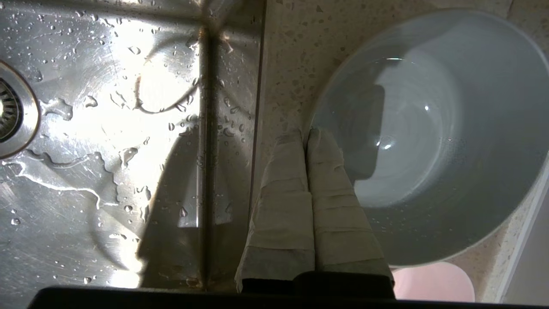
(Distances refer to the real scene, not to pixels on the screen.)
What is the distance between pixel (34,287) and pixel (143,282), measured point to point? No need to be exact. Don't use digits. -> Thirteen centimetres
Can you tell if pixel (143,282) is more than 79 centimetres away from the camera? -> No
If I'm looking through this camera, how far away is pixel (34,287)? No need to be exact. Don't use digits. -> Thirty-five centimetres
